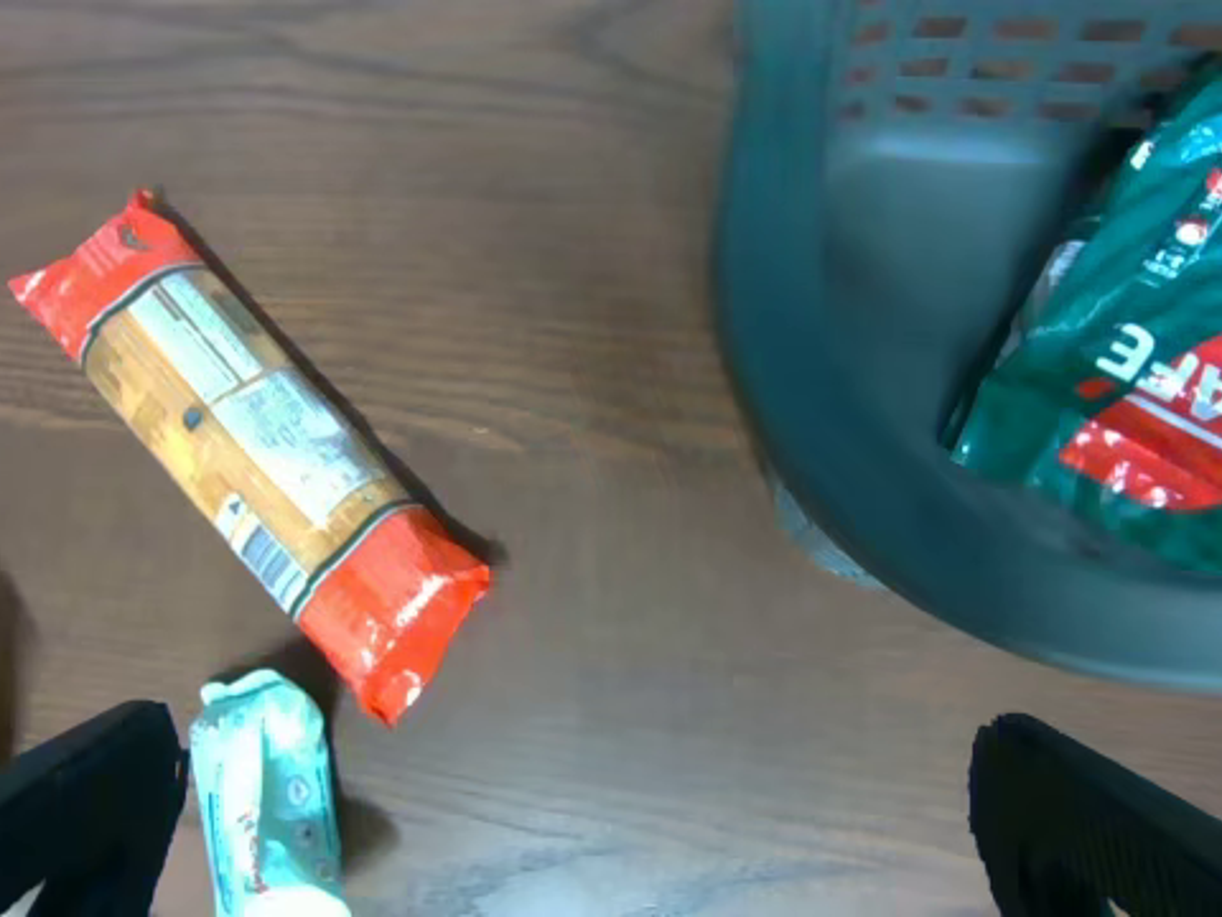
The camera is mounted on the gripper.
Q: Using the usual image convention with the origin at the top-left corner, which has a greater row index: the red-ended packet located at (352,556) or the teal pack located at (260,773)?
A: The teal pack
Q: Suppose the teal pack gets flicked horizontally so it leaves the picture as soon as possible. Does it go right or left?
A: Left
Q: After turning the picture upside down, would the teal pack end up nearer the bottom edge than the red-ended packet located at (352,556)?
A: No
